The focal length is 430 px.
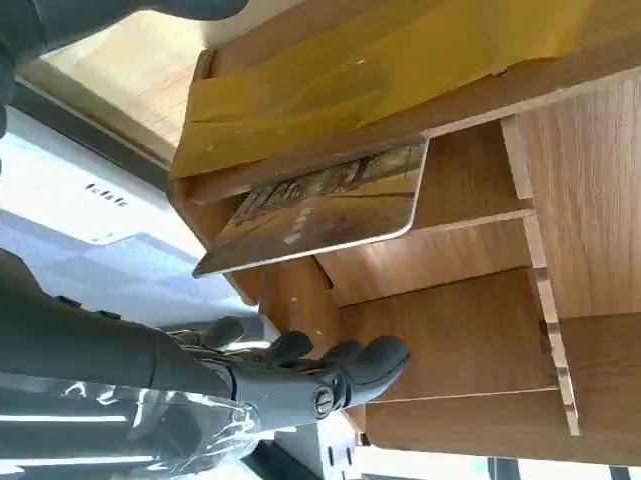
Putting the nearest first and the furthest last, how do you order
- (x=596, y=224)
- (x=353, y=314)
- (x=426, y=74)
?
(x=426, y=74), (x=596, y=224), (x=353, y=314)

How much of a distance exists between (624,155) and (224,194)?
5.15 inches

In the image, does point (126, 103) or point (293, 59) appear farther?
point (126, 103)

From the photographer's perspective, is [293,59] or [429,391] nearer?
[293,59]

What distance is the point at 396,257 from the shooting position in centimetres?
20.1

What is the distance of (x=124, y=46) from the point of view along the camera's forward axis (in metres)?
0.171

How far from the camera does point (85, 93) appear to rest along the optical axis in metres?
0.192

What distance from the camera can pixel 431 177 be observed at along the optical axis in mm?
131

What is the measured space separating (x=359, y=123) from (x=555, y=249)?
0.110 m

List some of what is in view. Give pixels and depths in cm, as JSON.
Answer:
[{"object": "card", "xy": [316, 208], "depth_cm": 10.2}]

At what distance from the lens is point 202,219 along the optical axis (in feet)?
0.479

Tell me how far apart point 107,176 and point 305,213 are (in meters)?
0.144

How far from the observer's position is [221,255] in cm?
10.5

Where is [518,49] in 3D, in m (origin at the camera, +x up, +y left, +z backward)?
(0.042, -0.044, -0.099)

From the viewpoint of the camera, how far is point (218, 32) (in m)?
0.166

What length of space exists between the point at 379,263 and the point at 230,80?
0.346ft

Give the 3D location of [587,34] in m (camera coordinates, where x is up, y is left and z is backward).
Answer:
(0.043, -0.056, -0.094)

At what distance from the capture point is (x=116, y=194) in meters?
0.214
